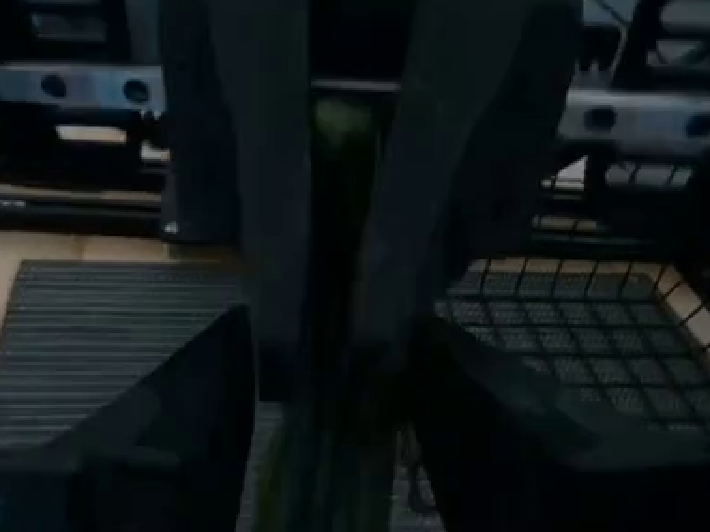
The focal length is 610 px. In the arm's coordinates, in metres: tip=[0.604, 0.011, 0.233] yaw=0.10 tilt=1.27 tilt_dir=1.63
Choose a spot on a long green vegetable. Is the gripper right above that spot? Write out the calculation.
Long green vegetable: at (334, 381)
Spot straight below the gripper: below the image
Error right in the image ≈ -0.004 m
Error up in the image ≈ -0.016 m (measured parallel to the ground, though from here the point appears above the landing spot)
Image right, in the arm's axes = (cos(yaw), sin(yaw)) = (cos(0.10), sin(0.10)) = (0.995, 0.100)
Image up, in the arm's axes = (-sin(yaw), cos(yaw)) = (-0.100, 0.995)
Move = error right × image right + error up × image up = -0.004 × (0.995, 0.100) + (-0.016) × (-0.100, 0.995) = (-0.002, -0.016) m
Goal = tip + move = (0.604, 0.011) + (-0.002, -0.016) = (0.602, -0.005) m
Length of the move = √((-0.002)² + (-0.016)²) = 0.016 m
Lined up (within 0.02 m)? 0.016 < 0.02, so yes
